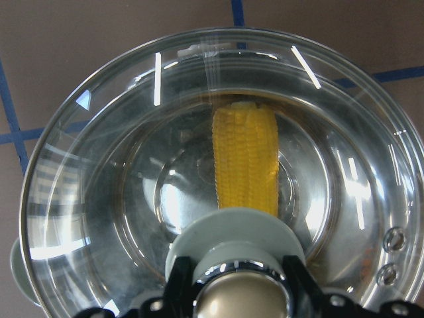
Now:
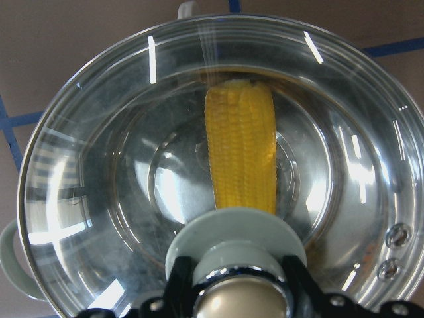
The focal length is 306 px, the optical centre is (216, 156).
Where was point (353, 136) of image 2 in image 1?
[350, 159]
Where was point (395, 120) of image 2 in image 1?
[390, 145]
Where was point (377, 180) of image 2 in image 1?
[373, 196]
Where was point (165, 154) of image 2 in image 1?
[171, 172]
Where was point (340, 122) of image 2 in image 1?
[338, 143]
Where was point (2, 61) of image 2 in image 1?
[18, 78]
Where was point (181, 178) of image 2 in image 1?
[185, 194]
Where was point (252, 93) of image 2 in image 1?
[258, 114]
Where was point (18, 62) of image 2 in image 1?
[34, 79]
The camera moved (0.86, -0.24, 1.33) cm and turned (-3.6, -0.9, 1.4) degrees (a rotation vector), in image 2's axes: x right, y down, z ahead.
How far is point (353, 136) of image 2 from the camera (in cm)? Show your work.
Match in image 1: (350, 159)
Lens distortion: small
Without the rotation = (350, 159) rotated by (3.6, 0.9, -1.4) degrees = (356, 136)
Parallax in x = 356 - 353 = 3 px, too small to triangulate
Estimated depth ≈ 20.2 cm
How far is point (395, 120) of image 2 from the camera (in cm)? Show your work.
Match in image 1: (390, 145)
Lens distortion: small
Without the rotation = (390, 145) rotated by (3.6, 0.9, -1.4) degrees = (397, 121)
Parallax in x = 397 - 395 = 2 px, too small to triangulate
Estimated depth ≈ 17.3 cm
